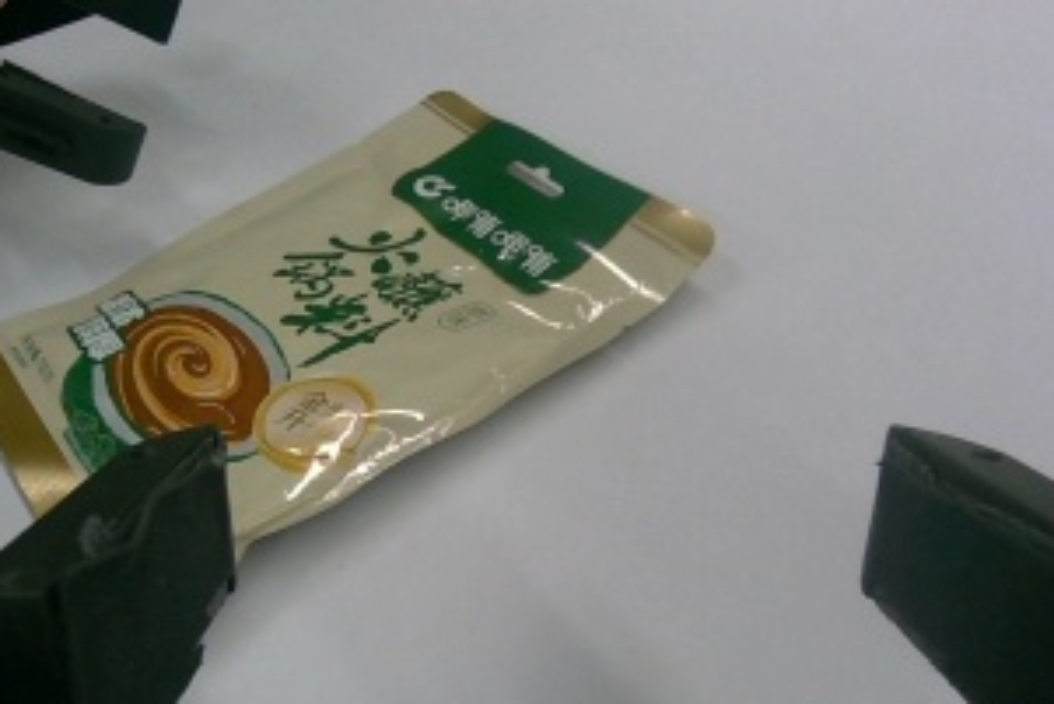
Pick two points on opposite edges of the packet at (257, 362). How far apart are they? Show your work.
Real size ≈ 18.5 cm
Edges: (17, 483), (618, 181)
Size in the image = sqrt((618 - 17)^2 + (483 - 181)^2) = 673 px
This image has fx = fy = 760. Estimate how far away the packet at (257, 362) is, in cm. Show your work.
Distance = focal length * real size / size in the image = 760 * 18.5 / 673 = 20.9 cm
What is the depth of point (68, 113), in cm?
21.1
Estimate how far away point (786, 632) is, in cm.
16.2
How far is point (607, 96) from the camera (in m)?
0.28
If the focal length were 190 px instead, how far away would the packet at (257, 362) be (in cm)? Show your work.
Distance = focal length * real size / size in the image = 190 * 18.5 / 673 = 5.2 cm
